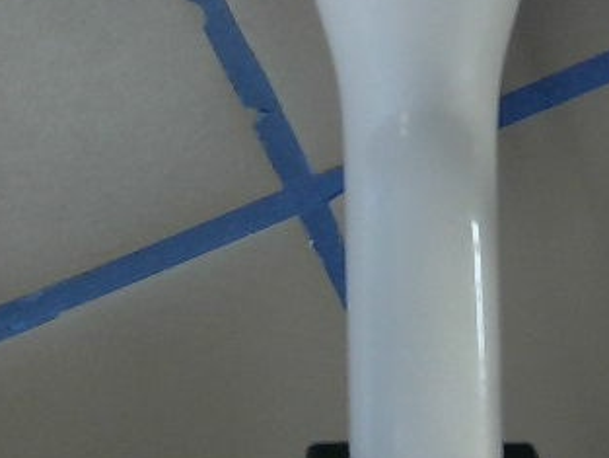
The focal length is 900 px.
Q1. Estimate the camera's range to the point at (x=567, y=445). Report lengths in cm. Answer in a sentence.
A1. The depth of the point at (x=567, y=445) is 33.3cm.

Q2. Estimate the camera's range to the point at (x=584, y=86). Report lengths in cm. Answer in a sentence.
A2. The depth of the point at (x=584, y=86) is 26.3cm.

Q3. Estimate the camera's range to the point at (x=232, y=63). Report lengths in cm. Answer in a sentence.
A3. The depth of the point at (x=232, y=63) is 25.1cm.

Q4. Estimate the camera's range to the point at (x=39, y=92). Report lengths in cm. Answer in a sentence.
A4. The depth of the point at (x=39, y=92) is 25.1cm.

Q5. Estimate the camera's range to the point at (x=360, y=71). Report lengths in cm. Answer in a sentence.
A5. The depth of the point at (x=360, y=71) is 14.6cm.

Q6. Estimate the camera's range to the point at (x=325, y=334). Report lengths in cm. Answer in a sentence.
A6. The depth of the point at (x=325, y=334) is 30.0cm.

